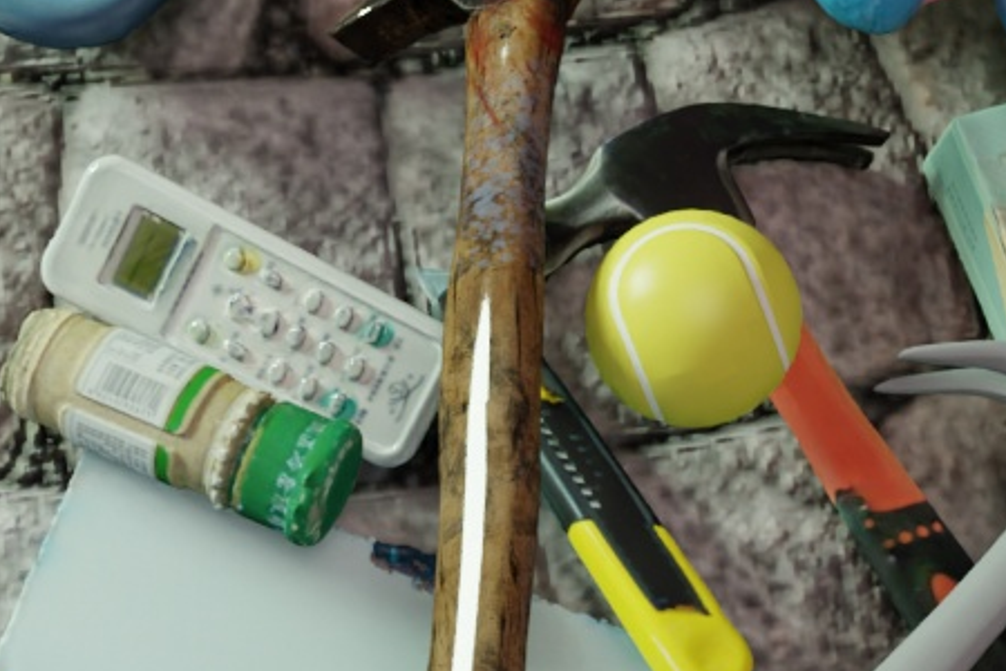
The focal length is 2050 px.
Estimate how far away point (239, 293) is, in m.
0.643
